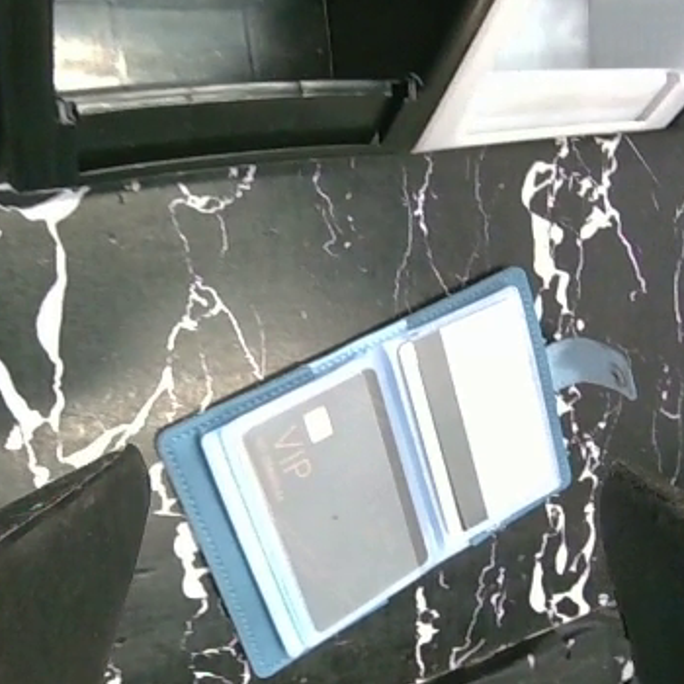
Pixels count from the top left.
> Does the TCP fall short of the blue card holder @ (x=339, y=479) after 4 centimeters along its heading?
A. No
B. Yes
B
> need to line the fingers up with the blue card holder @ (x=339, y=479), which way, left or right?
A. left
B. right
A
